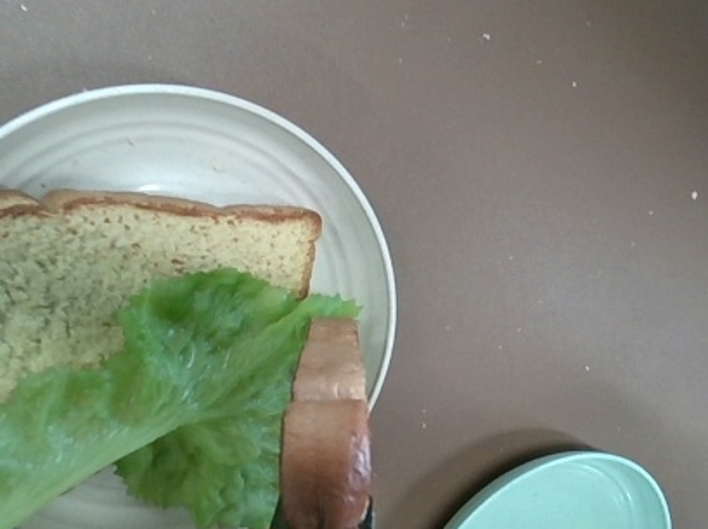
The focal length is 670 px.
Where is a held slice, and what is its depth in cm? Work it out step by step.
Position in the image: (328, 438)
Endpoints: (283, 442), (369, 442)
Size in pixels = 369 − 283 = 86 px
Real size ≈ 1.8 cm
Depth = focal length × real size / size in pixels = 670 × 1.8 / 86 = 14.0 cm
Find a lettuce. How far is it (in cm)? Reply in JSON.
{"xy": [153, 395], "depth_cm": 25.5}
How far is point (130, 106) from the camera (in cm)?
25.3
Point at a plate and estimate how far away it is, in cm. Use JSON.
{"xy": [153, 133], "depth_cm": 26.7}
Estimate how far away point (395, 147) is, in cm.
32.5
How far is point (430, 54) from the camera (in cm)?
32.0
